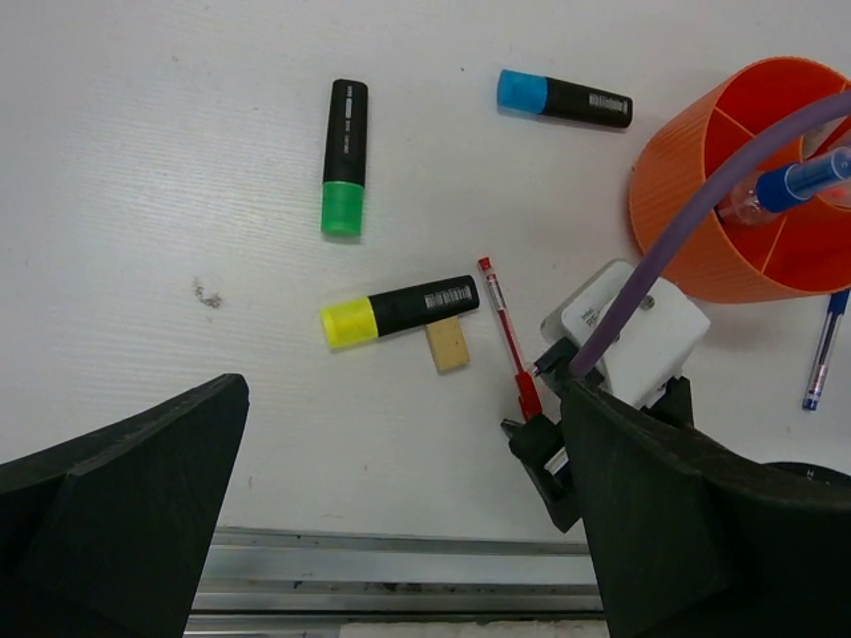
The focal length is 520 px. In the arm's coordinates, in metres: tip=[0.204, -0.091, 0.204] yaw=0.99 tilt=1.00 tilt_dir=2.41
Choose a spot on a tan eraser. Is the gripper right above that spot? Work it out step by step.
Tan eraser: pixel (447, 344)
Spot straight below the gripper: (342, 382)
Gap right in the image ≈ 0.067 m
Gap up in the image ≈ 0.025 m
Image right, in the arm's axes = (cos(yaw), sin(yaw)) = (cos(0.99), sin(0.99)) = (0.549, 0.836)
Image up, in the arm's axes = (-sin(yaw), cos(yaw)) = (-0.836, 0.549)
Move = gap right * image right + gap up * image up = 0.067 * (0.549, 0.836) + 0.025 * (-0.836, 0.549) = (0.016, 0.070) m
New position = tip + move = (0.204, -0.091) + (0.016, 0.070) = (0.220, -0.021) m
Length of the move = sqrt(0.016^2 + 0.070^2) = 0.072 m
Lined up (within 0.02 m)? 0.072 >= 0.02, so no
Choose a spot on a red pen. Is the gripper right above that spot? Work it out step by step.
Red pen: pixel (529, 402)
Spot straight below the gripper: (342, 382)
Gap right in the image ≈ 0.128 m
Gap up in the image ≈ -0.013 m
Image right, in the arm's axes = (cos(yaw), sin(yaw)) = (cos(0.99), sin(0.99)) = (0.549, 0.836)
Image up, in the arm's axes = (-sin(yaw), cos(yaw)) = (-0.836, 0.549)
Move = gap right * image right + gap up * image up = 0.128 * (0.549, 0.836) + (-0.013) * (-0.836, 0.549) = (0.081, 0.100) m
New position = tip + move = (0.204, -0.091) + (0.081, 0.100) = (0.285, 0.009) m
Length of the move = sqrt(0.081^2 + 0.100^2) = 0.129 m
Lined up (within 0.02 m)? 0.129 >= 0.02, so no
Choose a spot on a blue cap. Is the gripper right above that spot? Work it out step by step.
Blue cap: pixel (521, 92)
Spot straight below the gripper: (342, 382)
Gap right in the image ≈ 0.119 m
Gap up in the image ≈ 0.204 m
Image right, in the arm's axes = (cos(yaw), sin(yaw)) = (cos(0.99), sin(0.99)) = (0.549, 0.836)
Image up, in the arm's axes = (-sin(yaw), cos(yaw)) = (-0.836, 0.549)
Move = gap right * image right + gap up * image up = 0.119 * (0.549, 0.836) + 0.204 * (-0.836, 0.549) = (-0.105, 0.211) m
New position = tip + move = (0.204, -0.091) + (-0.105, 0.211) = (0.099, 0.120) m
Length of the move = sqrt((-0.105)^2 + 0.211^2) = 0.236 m
Lined up (within 0.02 m)? 0.236 >= 0.02, so no
